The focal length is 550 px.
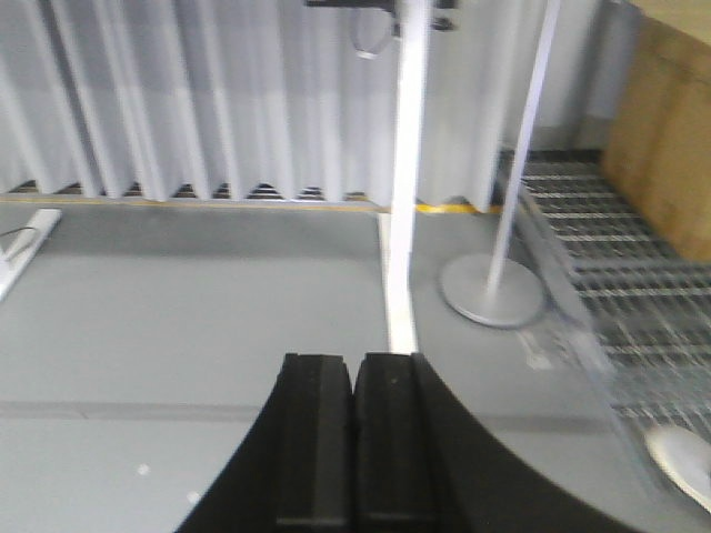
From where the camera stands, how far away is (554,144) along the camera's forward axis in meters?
1.96

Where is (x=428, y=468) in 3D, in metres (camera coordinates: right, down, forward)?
(0.012, 0.037, 0.092)

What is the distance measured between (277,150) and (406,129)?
2.089 feet

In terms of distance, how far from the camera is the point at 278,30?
1.51 m

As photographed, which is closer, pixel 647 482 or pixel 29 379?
pixel 647 482

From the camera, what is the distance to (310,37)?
1546 mm

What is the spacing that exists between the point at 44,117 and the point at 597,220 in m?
1.65

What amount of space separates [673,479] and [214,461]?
2.963 ft

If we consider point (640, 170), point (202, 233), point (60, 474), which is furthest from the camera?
point (202, 233)

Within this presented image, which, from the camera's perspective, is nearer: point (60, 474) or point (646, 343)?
point (60, 474)

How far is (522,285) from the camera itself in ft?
4.96

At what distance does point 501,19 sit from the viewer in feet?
5.00

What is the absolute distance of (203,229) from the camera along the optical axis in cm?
174.7

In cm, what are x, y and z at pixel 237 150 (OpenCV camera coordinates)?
(-36.6, -30.7, 171.9)

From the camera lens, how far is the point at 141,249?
1655 mm

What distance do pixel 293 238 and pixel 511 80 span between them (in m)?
0.84

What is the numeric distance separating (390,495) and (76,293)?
5.242 feet

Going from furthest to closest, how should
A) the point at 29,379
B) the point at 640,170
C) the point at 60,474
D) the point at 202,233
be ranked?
the point at 202,233
the point at 640,170
the point at 29,379
the point at 60,474

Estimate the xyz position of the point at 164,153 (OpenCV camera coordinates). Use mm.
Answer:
(-599, -300, 1747)

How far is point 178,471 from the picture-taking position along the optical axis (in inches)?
42.61

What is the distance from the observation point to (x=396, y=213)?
131.9 cm

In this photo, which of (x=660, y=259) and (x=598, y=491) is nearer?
(x=598, y=491)

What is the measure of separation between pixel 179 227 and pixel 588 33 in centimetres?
141.8
